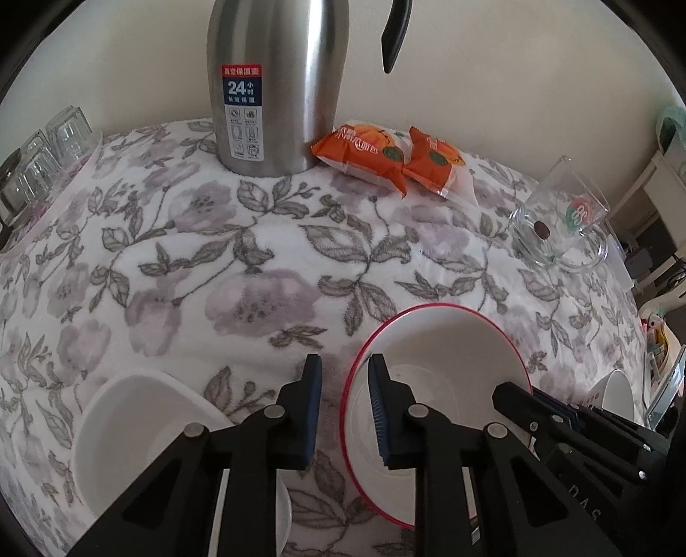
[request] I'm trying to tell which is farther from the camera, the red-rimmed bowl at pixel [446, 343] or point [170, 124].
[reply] Point [170, 124]
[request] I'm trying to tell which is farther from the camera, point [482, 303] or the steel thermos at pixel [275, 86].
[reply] Point [482, 303]
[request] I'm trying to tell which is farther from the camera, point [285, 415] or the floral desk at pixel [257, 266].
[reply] The floral desk at pixel [257, 266]
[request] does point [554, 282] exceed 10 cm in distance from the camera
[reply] Yes
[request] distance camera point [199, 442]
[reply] 62 mm
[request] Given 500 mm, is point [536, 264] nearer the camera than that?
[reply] Yes
